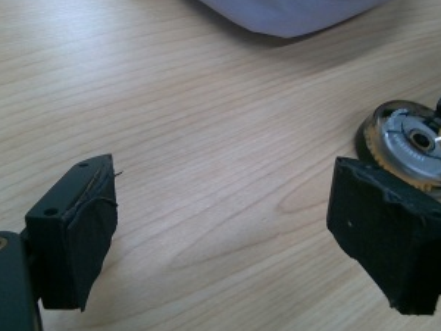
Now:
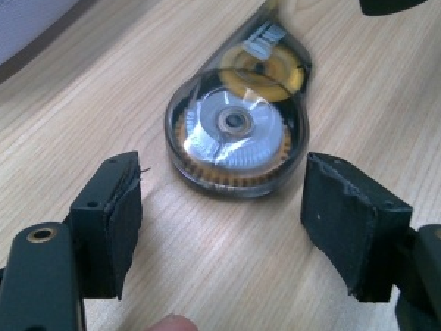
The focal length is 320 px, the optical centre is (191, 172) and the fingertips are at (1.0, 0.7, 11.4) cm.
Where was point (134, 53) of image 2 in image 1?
[376, 68]
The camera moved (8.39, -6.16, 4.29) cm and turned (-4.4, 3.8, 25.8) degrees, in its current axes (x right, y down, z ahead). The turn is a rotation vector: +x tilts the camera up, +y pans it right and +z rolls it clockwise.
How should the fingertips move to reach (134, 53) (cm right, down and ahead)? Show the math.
Match in image 1: (376, 68)
Lens distortion: small
Without the rotation = (376, 68) rotated by (4.4, -3.8, -25.8) degrees = (287, -23)
Shift in x = 287 - 134 = 153 px
Pixels from centre = 287 - 191 = 96 px
Depth = (focal length · move right - pixels from centre · move ahead) / shift = (320 · 8.39 - 96 · 4.29) / 153 = (2684.8 - 411.84) / 153 = 2272.96 / 153 = 14.9 cm
Right of the camera = (x - centre x) · depth / focal length = (134 - 191) · 14.9 / 320 = -2.7 cm
Down from the camera = (y - centre y) · depth / focal length = (53 - 172) · 14.9 / 320 = -5.5 cm
Offset = (right, down, depth) - fingertips = (-2.7, -5.5, 14.9) - (1.0, 0.7, 11.4) = (-3.7, -6.2, 3.5) cm
If I closed now, would that point be between the fingertips? no
